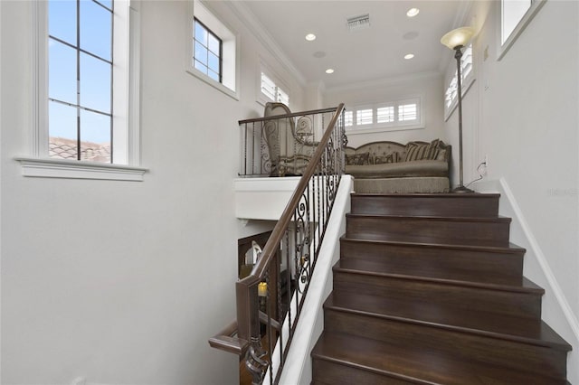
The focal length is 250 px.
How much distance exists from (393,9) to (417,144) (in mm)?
2411

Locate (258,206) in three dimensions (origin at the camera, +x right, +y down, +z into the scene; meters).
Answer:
(-0.40, 0.18, 3.27)

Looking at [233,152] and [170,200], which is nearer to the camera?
[170,200]

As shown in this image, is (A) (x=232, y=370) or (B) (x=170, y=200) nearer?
(B) (x=170, y=200)

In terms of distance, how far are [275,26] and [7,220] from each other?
3.85 m

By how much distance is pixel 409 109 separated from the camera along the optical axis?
17.6ft

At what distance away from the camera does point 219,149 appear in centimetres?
314

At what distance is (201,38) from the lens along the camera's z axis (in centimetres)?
319

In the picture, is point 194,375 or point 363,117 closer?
point 194,375

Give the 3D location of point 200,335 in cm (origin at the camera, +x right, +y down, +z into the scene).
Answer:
(-101, 162, 286)

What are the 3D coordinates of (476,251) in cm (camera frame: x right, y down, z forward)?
(130, 41, 176)

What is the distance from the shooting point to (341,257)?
2088 millimetres

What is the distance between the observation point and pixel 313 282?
68.3 inches

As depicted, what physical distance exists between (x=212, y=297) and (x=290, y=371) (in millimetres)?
1962

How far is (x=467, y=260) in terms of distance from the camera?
1775 mm

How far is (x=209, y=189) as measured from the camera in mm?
2979

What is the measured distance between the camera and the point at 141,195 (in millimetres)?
2215

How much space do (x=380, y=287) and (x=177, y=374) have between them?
7.41 ft

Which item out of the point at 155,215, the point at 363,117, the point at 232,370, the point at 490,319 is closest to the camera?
the point at 490,319

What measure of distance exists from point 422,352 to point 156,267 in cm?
221

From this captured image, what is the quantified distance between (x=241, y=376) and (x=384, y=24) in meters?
5.47

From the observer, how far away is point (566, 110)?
1292 mm

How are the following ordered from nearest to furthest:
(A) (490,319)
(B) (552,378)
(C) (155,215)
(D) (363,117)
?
1. (B) (552,378)
2. (A) (490,319)
3. (C) (155,215)
4. (D) (363,117)
